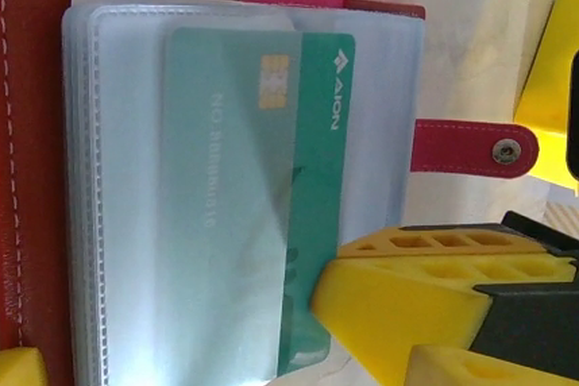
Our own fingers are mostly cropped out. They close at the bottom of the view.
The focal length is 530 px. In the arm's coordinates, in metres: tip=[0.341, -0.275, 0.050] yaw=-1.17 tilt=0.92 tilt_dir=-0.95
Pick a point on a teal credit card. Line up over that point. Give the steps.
Teal credit card: pixel (242, 186)
Spot straight below the gripper: (167, 346)
Offset right in the image ≈ 0.020 m
Offset up in the image ≈ 0.027 m
Image right, in the arm's axes = (cos(yaw), sin(yaw)) = (cos(-1.17), sin(-1.17)) = (0.390, -0.921)
Image up, in the arm's axes = (-sin(yaw), cos(yaw)) = (0.921, 0.390)
Move = offset right * image right + offset up * image up = 0.020 * (0.390, -0.921) + 0.027 * (0.921, 0.390) = (0.033, -0.008) m
Goal = tip + move = (0.341, -0.275) + (0.033, -0.008) = (0.374, -0.283) m
Length of the move = sqrt(0.033^2 + (-0.008)^2) = 0.034 m
Lined up before moving (within 0.02 m)? 0.034 >= 0.02, so no
